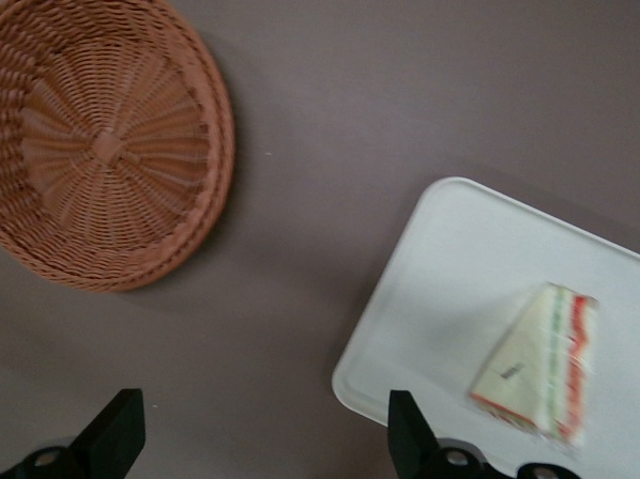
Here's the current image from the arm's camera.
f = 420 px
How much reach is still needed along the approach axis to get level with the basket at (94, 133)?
12.0 inches
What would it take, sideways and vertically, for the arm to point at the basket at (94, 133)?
left 8.1 inches, up 5.6 inches
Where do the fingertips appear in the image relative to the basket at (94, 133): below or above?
below
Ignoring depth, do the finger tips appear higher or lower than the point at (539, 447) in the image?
higher
